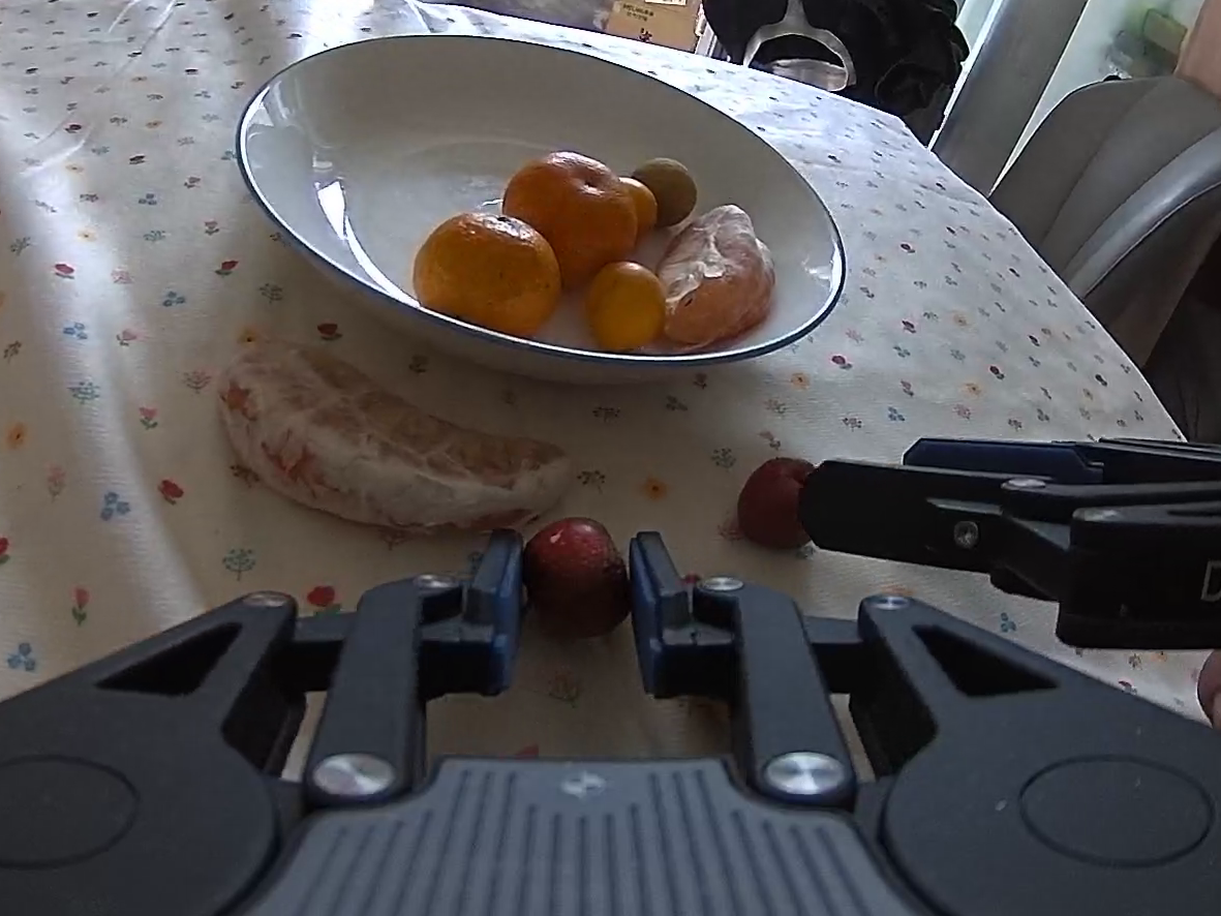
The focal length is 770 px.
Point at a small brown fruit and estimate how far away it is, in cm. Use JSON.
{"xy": [769, 506], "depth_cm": 19.0}
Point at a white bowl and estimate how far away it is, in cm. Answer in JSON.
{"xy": [384, 136], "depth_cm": 27.6}
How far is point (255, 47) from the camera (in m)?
0.338
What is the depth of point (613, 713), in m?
0.153
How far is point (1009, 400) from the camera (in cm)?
28.6
